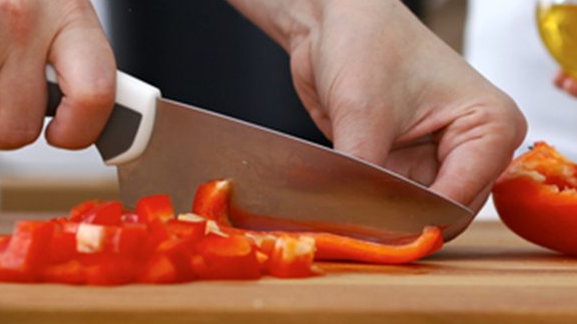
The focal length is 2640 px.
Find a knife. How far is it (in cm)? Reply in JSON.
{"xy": [222, 150], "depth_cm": 113.9}
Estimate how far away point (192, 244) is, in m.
1.08
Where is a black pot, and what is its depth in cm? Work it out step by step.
Location: (215, 30)
Endpoints: (111, 27), (419, 16)
Apparent span = sqrt((419 - 111)^2 + (27 - 16)^2) = 308 px
Actual span ≈ 26.7 cm
Distance = focal length * actual span / apparent span = 2640 * 26.7 / 308 = 228.9 cm
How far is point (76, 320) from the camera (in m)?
1.01
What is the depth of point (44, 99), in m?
1.10
